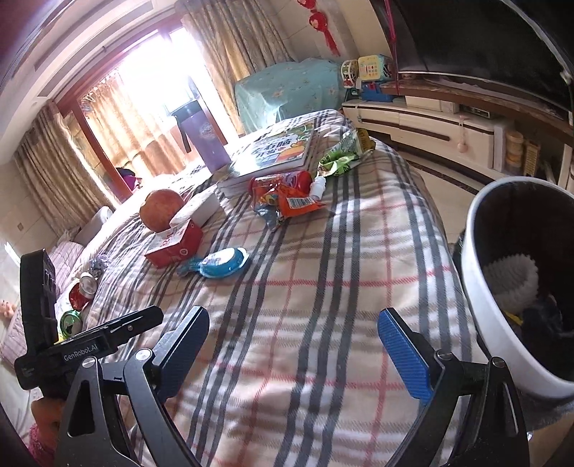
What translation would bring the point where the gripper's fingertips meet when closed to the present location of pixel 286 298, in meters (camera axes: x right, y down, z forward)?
(-0.005, 0.005, 0.046)

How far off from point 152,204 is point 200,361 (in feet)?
1.07

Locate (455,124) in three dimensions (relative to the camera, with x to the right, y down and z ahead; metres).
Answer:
(0.763, -0.569, 0.689)

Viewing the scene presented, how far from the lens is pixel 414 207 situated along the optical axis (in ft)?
0.58

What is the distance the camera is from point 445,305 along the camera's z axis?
4.37 inches

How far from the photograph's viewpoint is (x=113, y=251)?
0.45 metres

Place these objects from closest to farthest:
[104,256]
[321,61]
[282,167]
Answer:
[282,167] < [104,256] < [321,61]

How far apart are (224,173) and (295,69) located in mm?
1717

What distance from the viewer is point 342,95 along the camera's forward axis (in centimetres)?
138.8

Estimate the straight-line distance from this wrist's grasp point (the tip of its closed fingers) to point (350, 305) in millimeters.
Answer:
46

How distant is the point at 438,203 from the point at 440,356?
3.286 ft

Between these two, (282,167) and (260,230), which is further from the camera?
(282,167)

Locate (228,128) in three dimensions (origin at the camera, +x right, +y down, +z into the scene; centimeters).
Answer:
(-70.9, -134.3, 217.7)

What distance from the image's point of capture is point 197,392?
0.454 ft

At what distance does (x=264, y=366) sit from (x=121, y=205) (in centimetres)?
250.1

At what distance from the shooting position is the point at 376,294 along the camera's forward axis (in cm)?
14.7

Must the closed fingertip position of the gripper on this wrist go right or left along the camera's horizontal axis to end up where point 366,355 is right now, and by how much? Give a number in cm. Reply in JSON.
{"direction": "right", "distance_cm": 4.5}

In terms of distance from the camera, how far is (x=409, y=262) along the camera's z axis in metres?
0.15

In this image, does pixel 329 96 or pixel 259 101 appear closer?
pixel 329 96

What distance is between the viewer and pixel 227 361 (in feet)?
0.50

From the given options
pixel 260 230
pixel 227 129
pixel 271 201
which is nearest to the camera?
pixel 271 201

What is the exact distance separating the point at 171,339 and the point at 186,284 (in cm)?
17.2

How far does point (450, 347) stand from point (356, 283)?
86mm

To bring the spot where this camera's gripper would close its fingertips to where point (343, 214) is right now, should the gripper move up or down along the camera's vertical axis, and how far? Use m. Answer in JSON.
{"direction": "up", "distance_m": 0.068}

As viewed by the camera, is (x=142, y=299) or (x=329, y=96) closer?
(x=142, y=299)

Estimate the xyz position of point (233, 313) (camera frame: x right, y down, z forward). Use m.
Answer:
(-0.050, 0.057, 0.182)

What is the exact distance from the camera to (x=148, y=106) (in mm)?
2424
